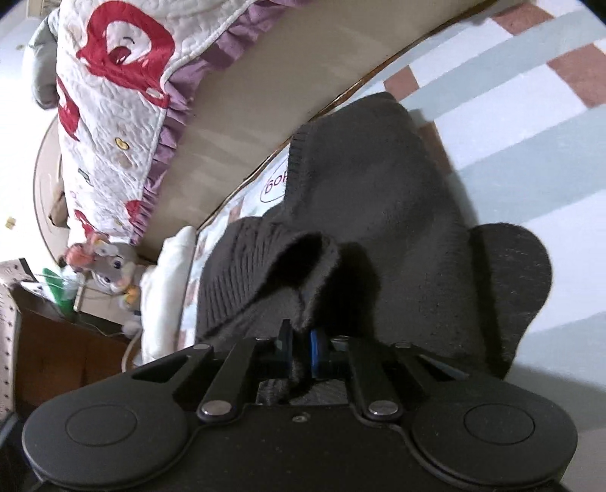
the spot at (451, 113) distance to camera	207 millimetres
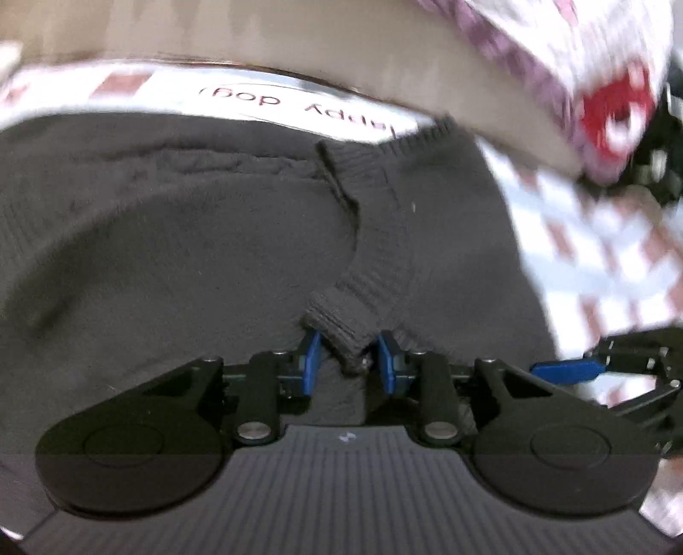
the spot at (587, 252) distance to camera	432 millimetres
